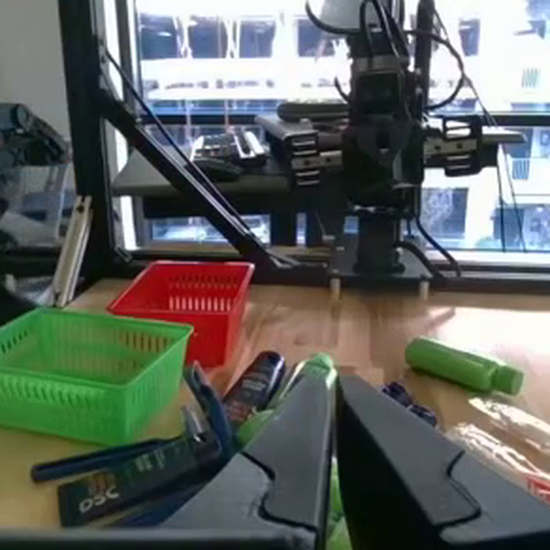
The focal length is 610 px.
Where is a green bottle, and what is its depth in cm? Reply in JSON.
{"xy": [471, 370], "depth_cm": 50.5}
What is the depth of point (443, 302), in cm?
71.4
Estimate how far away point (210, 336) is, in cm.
53.7
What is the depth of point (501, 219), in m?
3.60
